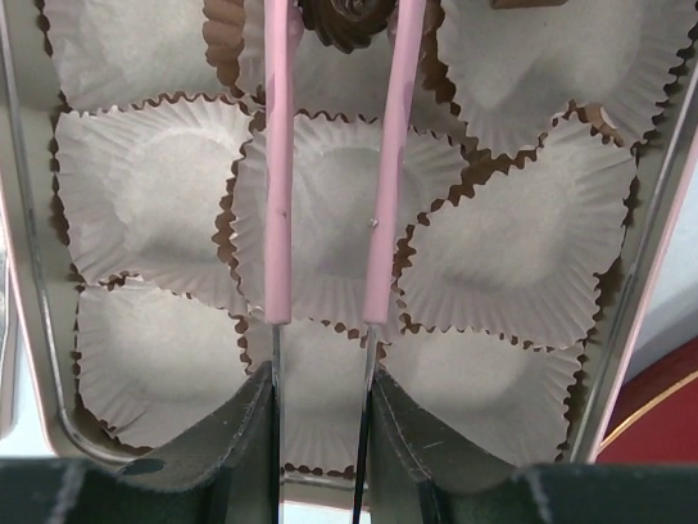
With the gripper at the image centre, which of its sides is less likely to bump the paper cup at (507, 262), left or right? left
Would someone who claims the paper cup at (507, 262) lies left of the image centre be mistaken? yes
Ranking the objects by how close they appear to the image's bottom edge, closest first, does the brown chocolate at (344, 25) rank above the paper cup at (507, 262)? no
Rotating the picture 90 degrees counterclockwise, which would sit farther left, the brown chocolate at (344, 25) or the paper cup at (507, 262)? the brown chocolate
